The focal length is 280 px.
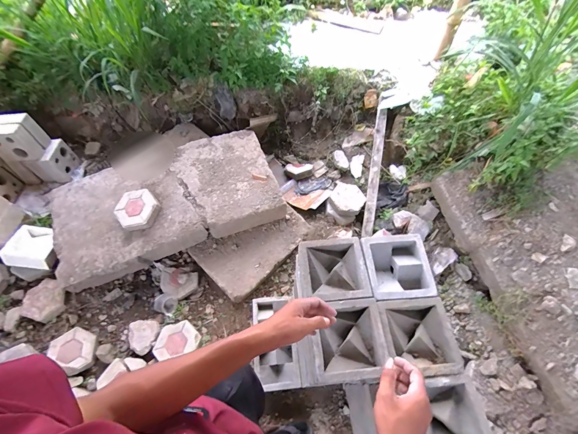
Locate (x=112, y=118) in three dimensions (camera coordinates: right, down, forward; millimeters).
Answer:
(-1165, -652, 1866)

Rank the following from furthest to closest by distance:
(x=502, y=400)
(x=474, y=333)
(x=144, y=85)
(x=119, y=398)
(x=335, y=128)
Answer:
(x=335, y=128), (x=144, y=85), (x=474, y=333), (x=502, y=400), (x=119, y=398)

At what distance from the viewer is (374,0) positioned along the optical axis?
7.355 feet

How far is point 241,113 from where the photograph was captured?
194.6cm

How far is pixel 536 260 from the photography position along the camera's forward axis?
125.3cm

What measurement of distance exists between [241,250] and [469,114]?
1413 millimetres

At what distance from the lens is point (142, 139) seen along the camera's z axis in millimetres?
2002

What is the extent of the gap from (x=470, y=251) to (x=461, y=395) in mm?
879

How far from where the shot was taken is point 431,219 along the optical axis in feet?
5.423

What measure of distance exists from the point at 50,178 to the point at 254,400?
1.850m

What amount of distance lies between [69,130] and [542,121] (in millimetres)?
2634

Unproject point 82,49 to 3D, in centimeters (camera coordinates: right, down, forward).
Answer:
(-113.0, -91.8, 155.0)

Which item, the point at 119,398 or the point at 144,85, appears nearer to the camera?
the point at 119,398

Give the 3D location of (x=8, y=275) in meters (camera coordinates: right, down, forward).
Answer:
(-1.449, 0.303, 1.461)

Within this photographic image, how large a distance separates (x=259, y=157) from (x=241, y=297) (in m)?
0.781

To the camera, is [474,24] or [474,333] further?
[474,24]

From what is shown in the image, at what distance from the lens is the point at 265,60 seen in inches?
71.24

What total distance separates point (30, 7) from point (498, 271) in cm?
259.8

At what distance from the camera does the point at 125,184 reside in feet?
4.970

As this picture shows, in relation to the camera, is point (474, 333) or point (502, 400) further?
point (474, 333)

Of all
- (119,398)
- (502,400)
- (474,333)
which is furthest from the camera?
(474,333)

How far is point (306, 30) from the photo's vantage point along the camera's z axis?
2.266m

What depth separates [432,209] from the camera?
65.27 inches
